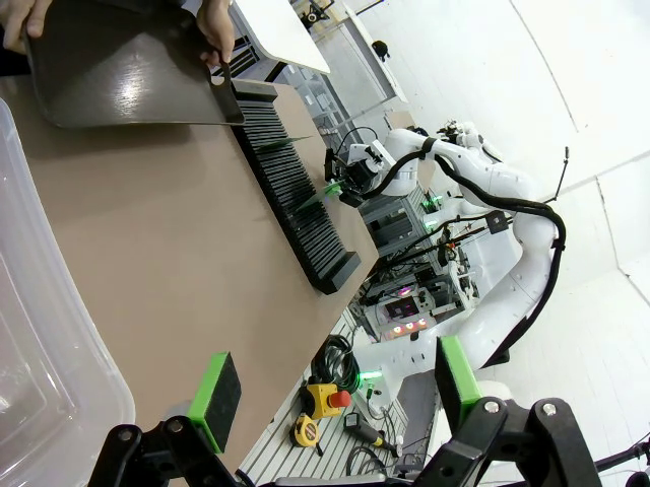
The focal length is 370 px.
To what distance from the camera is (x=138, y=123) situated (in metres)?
0.44

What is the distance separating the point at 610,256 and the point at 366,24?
317.3cm

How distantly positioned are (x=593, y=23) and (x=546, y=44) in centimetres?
56.5

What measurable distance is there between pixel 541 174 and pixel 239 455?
3274 millimetres

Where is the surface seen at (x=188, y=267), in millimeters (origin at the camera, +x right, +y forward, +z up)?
(-190, 490, -26)

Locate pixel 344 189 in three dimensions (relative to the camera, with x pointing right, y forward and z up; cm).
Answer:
(4.7, 86.1, 14.1)

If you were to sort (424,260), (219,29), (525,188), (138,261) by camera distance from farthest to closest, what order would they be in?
(424,260) > (525,188) > (219,29) > (138,261)

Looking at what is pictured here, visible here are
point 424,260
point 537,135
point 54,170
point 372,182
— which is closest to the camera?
point 54,170

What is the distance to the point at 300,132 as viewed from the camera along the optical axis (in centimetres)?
95.2

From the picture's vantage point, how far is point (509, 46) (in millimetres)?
2522

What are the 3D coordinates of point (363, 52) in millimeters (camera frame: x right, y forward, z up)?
(300, 2593, 1541)

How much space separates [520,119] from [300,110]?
2549mm

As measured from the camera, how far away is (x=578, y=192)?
2754 mm

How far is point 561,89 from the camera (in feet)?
8.19

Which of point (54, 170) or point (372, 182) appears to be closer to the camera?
point (54, 170)

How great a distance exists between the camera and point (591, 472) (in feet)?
0.21

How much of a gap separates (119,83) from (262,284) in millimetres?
396

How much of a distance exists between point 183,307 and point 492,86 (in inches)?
123.13

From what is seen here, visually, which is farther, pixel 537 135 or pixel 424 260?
pixel 537 135

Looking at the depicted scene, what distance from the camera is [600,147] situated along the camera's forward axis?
2.53 metres

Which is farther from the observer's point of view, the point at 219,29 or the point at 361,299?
the point at 361,299

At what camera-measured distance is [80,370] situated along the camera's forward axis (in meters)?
0.27

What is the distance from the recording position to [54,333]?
27.2 cm
